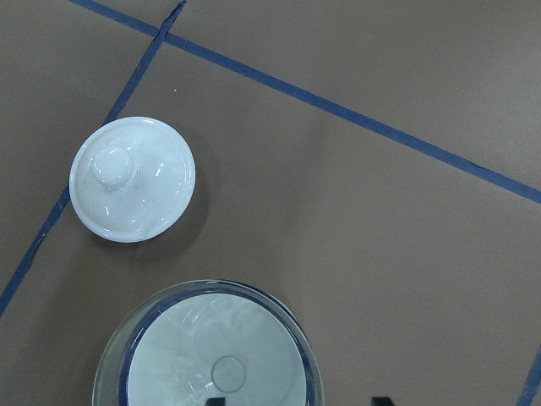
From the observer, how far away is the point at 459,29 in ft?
1.115

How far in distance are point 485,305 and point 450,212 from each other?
75 mm

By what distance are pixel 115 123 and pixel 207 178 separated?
0.091 meters

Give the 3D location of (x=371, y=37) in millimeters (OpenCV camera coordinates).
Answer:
(89, -147, 346)

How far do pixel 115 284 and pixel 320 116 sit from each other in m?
0.224

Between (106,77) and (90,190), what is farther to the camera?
(106,77)

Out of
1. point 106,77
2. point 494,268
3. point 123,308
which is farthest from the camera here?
point 106,77

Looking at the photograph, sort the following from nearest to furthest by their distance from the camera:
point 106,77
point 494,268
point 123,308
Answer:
point 494,268 → point 123,308 → point 106,77

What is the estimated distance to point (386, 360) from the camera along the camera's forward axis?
29.8cm

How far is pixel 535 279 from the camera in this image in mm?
298

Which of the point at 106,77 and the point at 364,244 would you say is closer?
the point at 364,244

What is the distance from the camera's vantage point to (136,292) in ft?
1.066

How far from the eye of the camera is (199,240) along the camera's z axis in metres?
0.328

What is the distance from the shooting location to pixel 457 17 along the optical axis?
34.2 centimetres

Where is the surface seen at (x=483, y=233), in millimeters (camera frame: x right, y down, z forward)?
(167, 22, 308)

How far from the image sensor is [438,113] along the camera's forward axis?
328 millimetres

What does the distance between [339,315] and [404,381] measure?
0.066m

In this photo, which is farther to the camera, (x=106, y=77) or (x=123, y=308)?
(x=106, y=77)

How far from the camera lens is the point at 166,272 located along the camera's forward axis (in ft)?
1.068

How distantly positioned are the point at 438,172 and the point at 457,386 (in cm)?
16.3

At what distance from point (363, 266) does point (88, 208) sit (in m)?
0.226

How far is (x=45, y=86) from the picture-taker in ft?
1.211

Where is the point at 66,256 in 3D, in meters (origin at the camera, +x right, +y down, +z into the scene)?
(-0.175, 0.045, 0.336)
